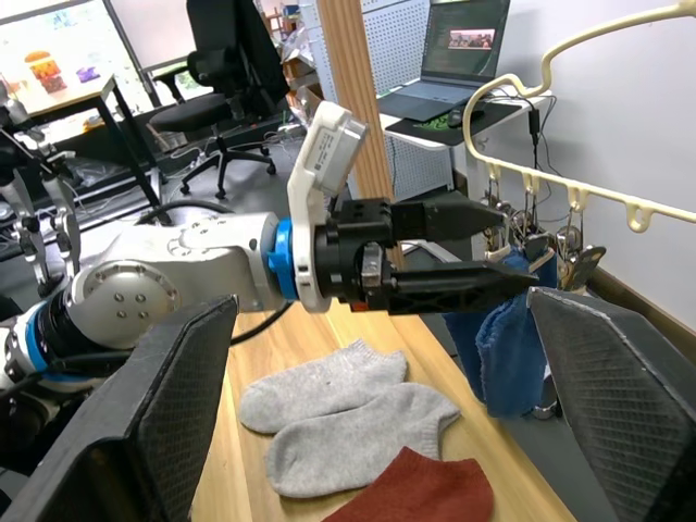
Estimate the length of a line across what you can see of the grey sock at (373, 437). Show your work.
Actual size ≈ 18.3 cm
Endpoints: (268, 475), (456, 408)
Size in pixels = √((456 - 268)² + (475 - 408)²) = 200 px
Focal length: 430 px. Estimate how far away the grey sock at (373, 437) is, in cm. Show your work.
Distance from the camera = focal length · actual size / size in pixels = 430 · 18.3 / 200 = 39.3 cm
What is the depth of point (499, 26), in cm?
110.5
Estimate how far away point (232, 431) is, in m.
0.44
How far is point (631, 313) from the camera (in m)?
0.08
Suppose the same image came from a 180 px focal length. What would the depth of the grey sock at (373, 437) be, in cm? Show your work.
Distance from the camera = focal length · actual size / size in pixels = 180 · 18.3 / 200 = 16.5 cm
